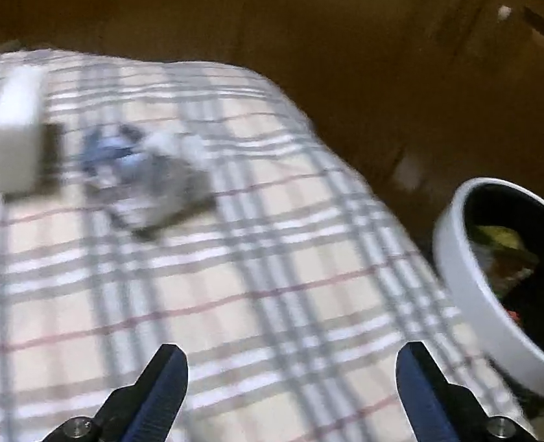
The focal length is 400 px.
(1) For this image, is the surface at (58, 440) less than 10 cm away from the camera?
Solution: Yes
